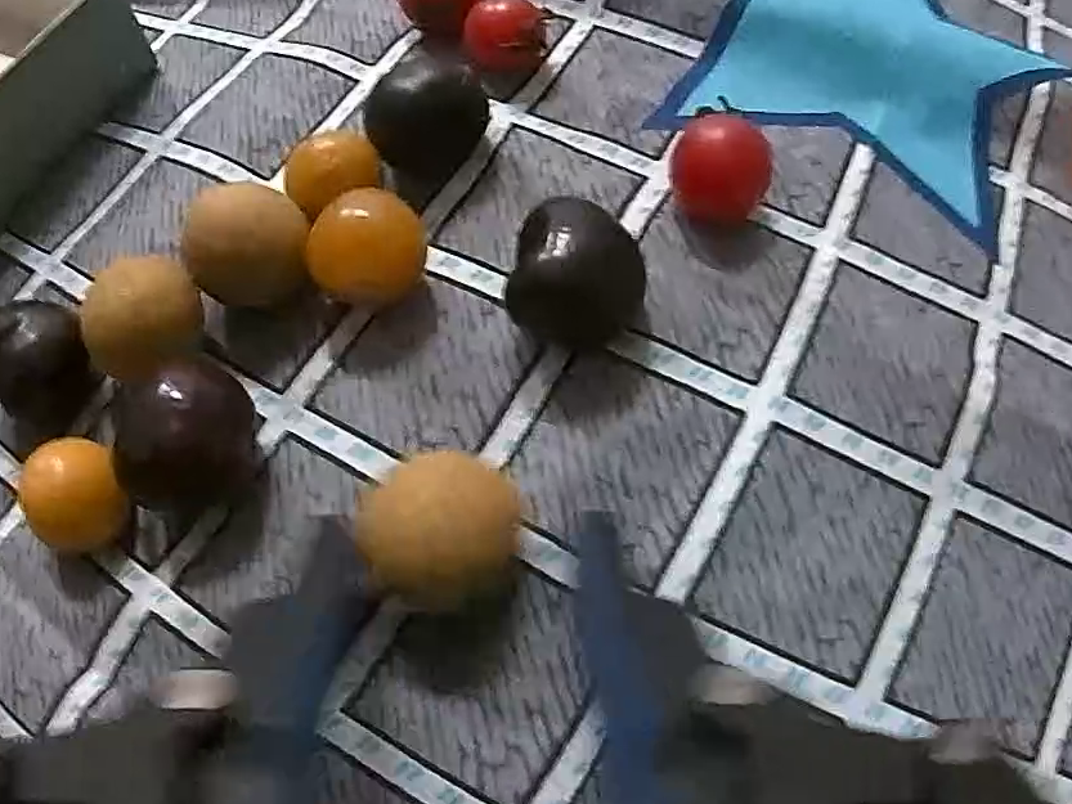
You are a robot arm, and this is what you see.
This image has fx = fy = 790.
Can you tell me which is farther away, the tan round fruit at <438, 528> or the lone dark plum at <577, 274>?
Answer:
It's the lone dark plum.
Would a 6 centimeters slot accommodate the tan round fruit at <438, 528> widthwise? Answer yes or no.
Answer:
Yes
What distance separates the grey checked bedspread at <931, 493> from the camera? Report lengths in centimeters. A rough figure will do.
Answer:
About 12 centimeters from the camera.
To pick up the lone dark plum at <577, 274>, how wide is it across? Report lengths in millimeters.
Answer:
Around 24 millimeters, I'd say.
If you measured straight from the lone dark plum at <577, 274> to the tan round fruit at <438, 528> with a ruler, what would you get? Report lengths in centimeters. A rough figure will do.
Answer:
About 5 centimeters.
